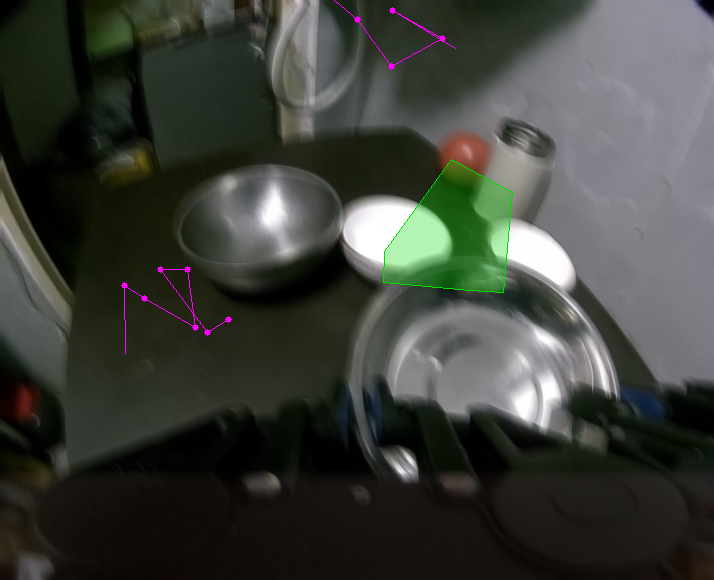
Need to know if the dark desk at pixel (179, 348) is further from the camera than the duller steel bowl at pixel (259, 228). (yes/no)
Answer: No.
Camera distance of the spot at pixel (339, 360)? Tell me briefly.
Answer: Looks like 21.9 centimetres.
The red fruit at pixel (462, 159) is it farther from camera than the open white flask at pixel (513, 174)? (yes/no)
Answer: Yes.
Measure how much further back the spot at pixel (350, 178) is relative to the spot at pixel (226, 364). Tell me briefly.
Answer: 15.6 centimetres farther.
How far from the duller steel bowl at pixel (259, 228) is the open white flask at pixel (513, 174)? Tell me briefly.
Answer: 24.5 centimetres
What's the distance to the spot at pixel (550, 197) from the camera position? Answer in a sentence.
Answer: It's 31.1 centimetres away.
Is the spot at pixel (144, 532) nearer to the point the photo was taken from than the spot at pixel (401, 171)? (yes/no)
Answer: Yes.
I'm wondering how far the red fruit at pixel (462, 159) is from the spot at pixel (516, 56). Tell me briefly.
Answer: Roughly 14.8 centimetres.
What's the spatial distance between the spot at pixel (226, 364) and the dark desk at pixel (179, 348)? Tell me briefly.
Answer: Looks like 4.0 centimetres.
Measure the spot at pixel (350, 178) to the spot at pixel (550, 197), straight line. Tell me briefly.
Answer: Roughly 22.7 centimetres in a straight line.
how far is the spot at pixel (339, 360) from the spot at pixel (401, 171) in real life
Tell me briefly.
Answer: Just about 27.4 centimetres.
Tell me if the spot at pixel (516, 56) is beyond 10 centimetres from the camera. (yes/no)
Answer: Yes.
